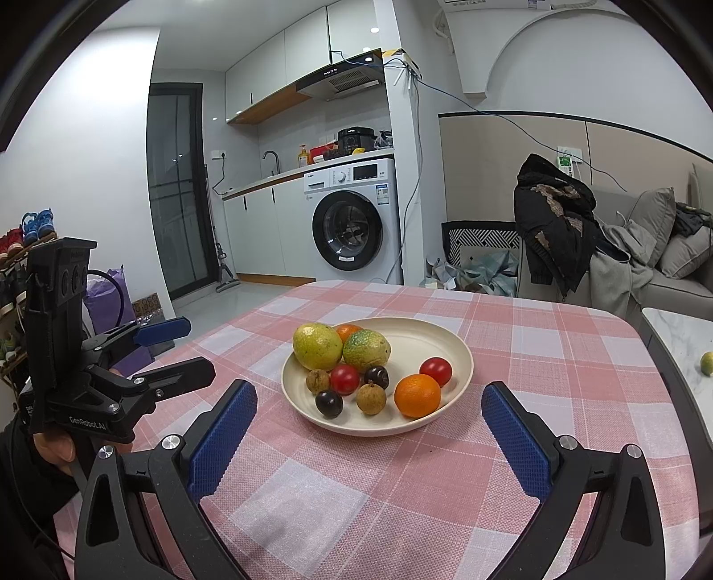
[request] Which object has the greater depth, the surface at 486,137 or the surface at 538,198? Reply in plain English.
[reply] Of the surface at 486,137 and the surface at 538,198, the one farther from the camera is the surface at 486,137.
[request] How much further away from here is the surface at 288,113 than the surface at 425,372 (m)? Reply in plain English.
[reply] In this image, the surface at 288,113 is behind the surface at 425,372 by roughly 2.36 meters.
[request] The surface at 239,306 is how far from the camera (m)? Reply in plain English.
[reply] From where the picture was taken, the surface at 239,306 is about 2.12 meters away.
